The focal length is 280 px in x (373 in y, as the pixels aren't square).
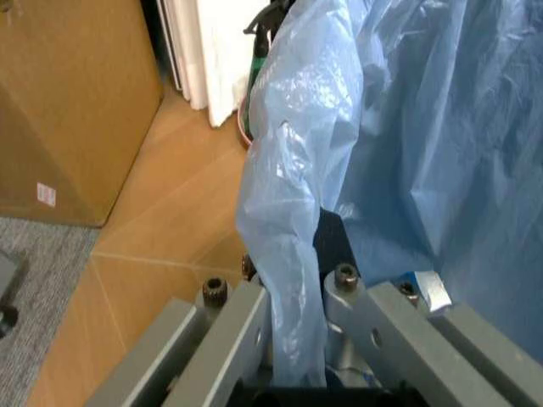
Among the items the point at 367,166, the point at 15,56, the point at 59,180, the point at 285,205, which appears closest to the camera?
the point at 285,205

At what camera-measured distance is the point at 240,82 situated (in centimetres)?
65.5

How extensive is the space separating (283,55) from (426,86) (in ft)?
0.390

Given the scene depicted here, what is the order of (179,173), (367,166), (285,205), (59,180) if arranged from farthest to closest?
(179,173), (59,180), (367,166), (285,205)

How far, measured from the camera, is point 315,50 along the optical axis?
0.332ft

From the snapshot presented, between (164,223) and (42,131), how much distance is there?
0.724 feet

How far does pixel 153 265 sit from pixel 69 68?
0.272 metres

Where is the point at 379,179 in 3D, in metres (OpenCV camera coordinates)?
(0.085, -0.015, 0.212)

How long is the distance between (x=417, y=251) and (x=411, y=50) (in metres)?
0.120

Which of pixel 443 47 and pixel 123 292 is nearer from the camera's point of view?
pixel 443 47

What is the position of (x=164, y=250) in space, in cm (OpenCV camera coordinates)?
(-19.7, 6.5, 51.5)

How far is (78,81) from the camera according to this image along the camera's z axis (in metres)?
0.440

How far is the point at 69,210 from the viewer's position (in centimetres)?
49.4

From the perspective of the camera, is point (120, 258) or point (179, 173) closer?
point (120, 258)

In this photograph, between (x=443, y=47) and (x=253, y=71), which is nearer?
(x=443, y=47)

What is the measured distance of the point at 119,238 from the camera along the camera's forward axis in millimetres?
524

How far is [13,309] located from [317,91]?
0.578m

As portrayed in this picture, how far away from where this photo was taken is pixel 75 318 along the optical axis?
0.450 meters

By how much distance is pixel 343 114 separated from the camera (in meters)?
0.103

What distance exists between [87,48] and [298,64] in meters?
0.496

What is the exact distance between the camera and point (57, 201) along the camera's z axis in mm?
478

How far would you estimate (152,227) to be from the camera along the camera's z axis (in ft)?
1.767

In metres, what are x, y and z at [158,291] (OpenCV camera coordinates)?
(-0.194, 0.114, 0.479)
